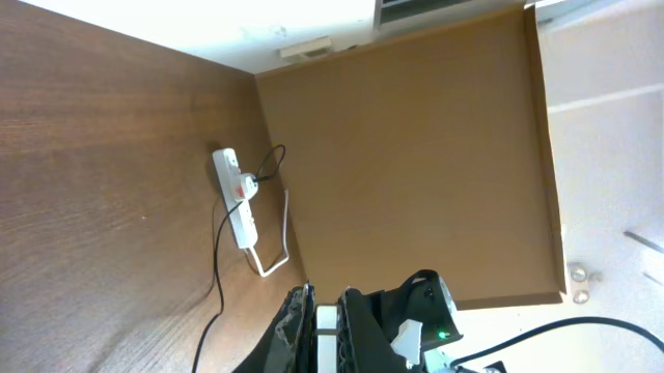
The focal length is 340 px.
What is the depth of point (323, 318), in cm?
7.4
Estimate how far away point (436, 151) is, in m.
0.987
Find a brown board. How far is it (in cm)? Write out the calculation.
Pixel: (407, 118)
Endpoints: (287, 187), (550, 152)
Apparent size = √((550 − 287)² + (187 − 152)²) = 265 px
Real size ≈ 77.1 cm
Distance = focal length × real size ÷ apparent size = 340 × 77.1 ÷ 265 = 98.9 cm
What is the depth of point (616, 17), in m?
2.033
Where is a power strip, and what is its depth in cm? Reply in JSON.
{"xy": [224, 159], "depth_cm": 65.7}
